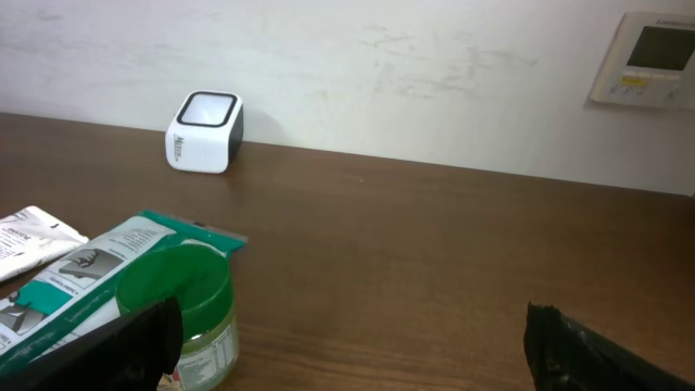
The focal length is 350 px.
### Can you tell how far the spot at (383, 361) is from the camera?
27.6 centimeters

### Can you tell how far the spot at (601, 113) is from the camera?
56.0 centimeters

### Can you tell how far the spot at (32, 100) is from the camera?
64.1 centimeters

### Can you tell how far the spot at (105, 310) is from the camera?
27.5 centimeters

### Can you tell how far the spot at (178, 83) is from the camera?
60.0 centimeters

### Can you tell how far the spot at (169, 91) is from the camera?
60.9 centimeters

